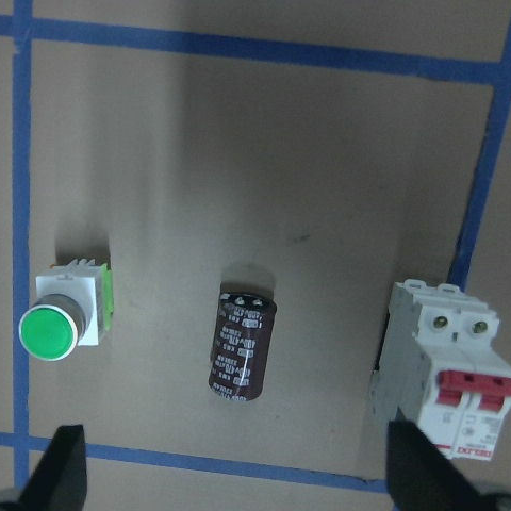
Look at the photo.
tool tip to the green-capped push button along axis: 6.7 cm
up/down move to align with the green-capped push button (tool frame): Up by 1.6 cm
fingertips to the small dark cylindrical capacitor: Right by 1.5 cm, then up by 1.9 cm, then forward by 9.3 cm
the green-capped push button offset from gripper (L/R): Left by 7.9 cm
